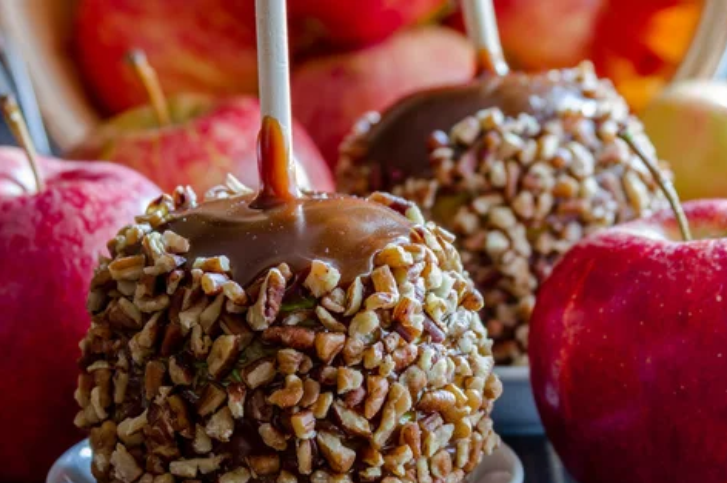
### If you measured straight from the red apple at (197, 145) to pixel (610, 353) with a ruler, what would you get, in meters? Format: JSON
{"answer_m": 0.173}

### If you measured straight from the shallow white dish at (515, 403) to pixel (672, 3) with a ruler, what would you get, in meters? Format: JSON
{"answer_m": 0.263}

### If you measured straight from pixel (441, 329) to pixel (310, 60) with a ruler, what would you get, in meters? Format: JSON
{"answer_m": 0.306}

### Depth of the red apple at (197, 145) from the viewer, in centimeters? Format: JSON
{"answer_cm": 54.6}

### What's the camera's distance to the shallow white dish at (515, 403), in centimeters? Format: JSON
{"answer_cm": 48.3}

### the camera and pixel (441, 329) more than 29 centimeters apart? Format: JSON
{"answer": true}

